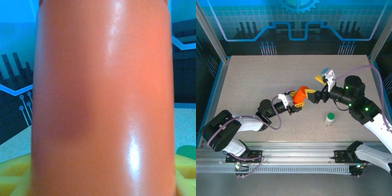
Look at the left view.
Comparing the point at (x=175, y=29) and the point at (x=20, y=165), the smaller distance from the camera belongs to the point at (x=20, y=165).
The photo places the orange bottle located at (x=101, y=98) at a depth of 5 centimetres.
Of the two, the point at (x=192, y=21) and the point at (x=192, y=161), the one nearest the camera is the point at (x=192, y=161).
